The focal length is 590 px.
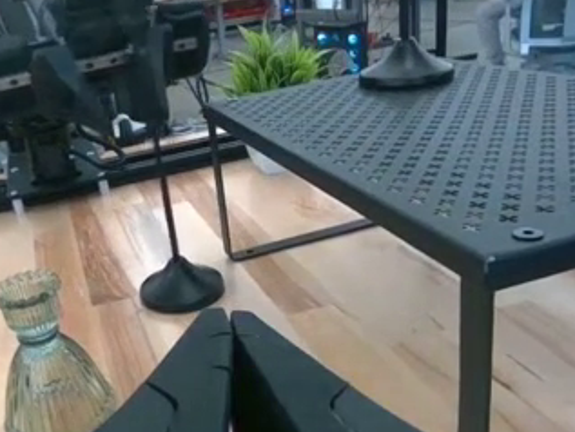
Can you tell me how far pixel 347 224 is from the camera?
22.15 inches

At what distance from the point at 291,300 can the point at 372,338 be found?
0.240ft

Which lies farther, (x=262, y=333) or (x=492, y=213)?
(x=492, y=213)

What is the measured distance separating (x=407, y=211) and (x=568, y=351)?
18.9cm

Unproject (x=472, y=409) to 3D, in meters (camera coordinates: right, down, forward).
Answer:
(0.065, 0.070, 0.228)

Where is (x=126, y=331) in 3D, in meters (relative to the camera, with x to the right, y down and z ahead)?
(-0.118, 0.084, 0.416)

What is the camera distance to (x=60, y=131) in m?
0.686

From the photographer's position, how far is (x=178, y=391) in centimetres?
7.0

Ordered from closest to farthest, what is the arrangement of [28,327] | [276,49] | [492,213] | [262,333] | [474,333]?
[262,333], [474,333], [492,213], [28,327], [276,49]

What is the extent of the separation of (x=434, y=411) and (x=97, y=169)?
0.520 metres

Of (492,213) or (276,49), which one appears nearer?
(492,213)

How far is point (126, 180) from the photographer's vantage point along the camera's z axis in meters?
0.718

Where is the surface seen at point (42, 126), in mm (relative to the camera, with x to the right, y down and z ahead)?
(-294, -109, 672)

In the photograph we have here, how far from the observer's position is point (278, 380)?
0.244ft

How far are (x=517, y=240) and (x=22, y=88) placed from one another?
36.2 cm

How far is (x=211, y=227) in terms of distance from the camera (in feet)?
1.904

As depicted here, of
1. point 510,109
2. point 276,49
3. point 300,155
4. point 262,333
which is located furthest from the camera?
point 276,49

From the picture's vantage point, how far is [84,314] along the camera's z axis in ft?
1.445

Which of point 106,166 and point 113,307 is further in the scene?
point 106,166

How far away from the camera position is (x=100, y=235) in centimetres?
58.0

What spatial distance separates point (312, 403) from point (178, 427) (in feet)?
0.054

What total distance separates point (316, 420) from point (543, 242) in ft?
0.572

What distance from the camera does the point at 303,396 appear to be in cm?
7.1
